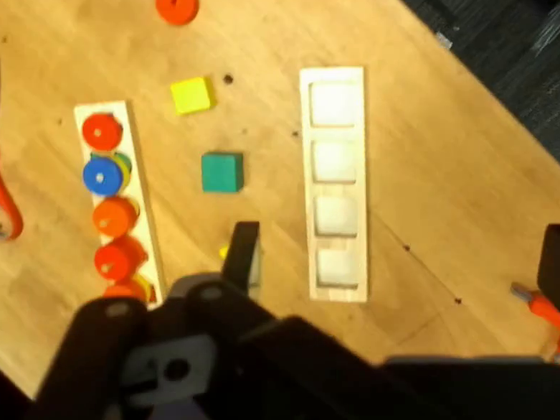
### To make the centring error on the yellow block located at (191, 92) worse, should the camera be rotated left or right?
Right.

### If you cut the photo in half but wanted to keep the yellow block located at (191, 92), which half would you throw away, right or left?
Right.

